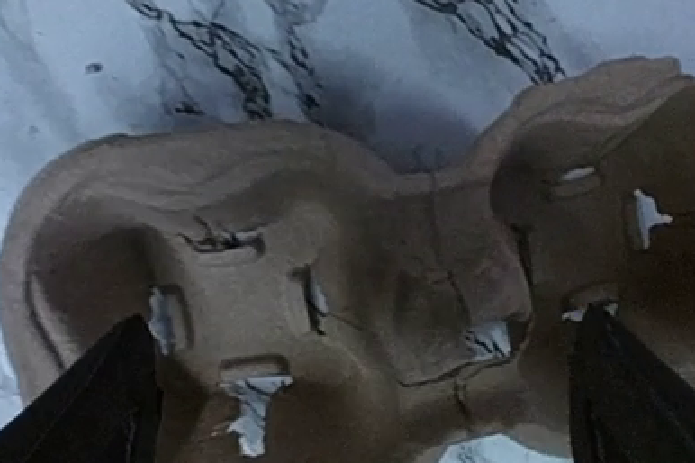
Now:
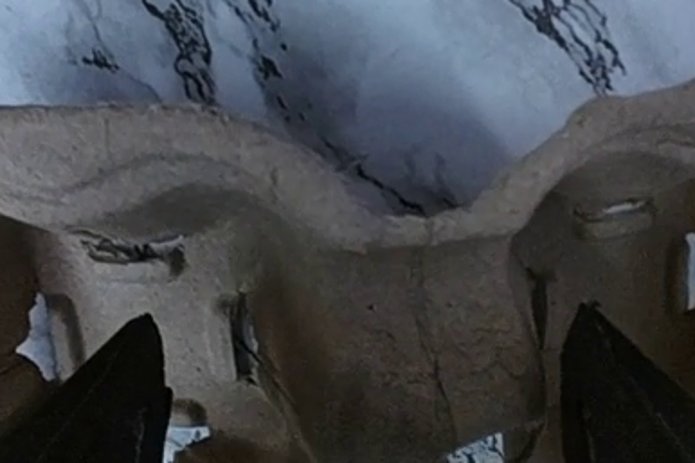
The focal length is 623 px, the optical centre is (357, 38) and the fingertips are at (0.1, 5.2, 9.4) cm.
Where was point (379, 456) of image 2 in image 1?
[420, 340]
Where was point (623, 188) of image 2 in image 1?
[567, 153]
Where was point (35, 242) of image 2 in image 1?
[151, 245]
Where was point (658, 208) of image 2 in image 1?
[604, 171]
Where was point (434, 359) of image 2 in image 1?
[448, 269]
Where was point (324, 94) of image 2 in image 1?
[352, 115]
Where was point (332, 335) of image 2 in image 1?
[379, 257]
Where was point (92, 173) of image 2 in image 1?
[217, 170]
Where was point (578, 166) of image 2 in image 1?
[524, 133]
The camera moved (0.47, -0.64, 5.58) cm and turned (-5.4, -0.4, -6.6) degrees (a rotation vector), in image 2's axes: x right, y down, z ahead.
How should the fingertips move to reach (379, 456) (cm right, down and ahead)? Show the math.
Same point in image 1: (420, 340)
Lens distortion: too large to triangulate
Estimated depth ≈ 8.1 cm
Right of the camera ≈ 0.3 cm
Down from the camera ≈ 6.5 cm
Offset = (right, down, depth) - fingertips = (0.3, 6.5, 8.1) - (0.1, 5.2, 9.4) = (0.2, 1.3, -1.3) cm
Is that point where the fingertips would close? yes
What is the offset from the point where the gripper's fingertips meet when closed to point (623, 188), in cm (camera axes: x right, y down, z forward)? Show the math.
Same point in image 1: (567, 153)
Lens distortion: large, but it has little effect on this depth
With the camera's turn undone = (567, 153) rotated by (5.4, 0.4, 6.6) degrees = (558, 117)
Parallax in y = 117 - 188 = -71 px
Pixels from centre = 117 - 38 = 79 px
Depth = (focal length · move down - pixels from centre · move ahead) / parallax = (623 · (-0.64) - 79 · 5.58) / (-71) = (-398.72 - 440.82) / (-71) = -839.54 / (-71) = 11.8 cm
Right of the camera ≈ 5.5 cm
Down from the camera ≈ 3.1 cm
Offset = (right, down, depth) - fingertips = (5.5, 3.1, 11.8) - (0.1, 5.2, 9.4) = (5.4, -2.1, 2.4) cm
Is that point where the fingertips would close? no
